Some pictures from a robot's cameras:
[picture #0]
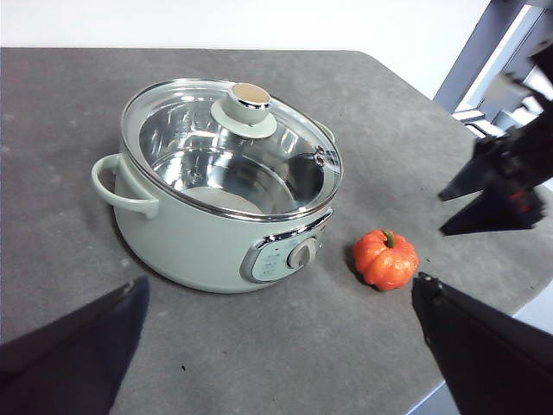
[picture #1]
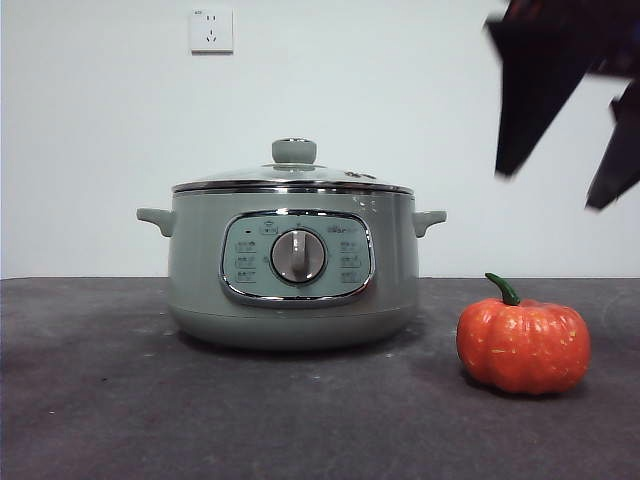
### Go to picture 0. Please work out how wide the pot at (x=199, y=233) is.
Roughly 22.3 centimeters.

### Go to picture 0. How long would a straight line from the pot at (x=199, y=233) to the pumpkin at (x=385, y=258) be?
Roughly 24.9 centimeters.

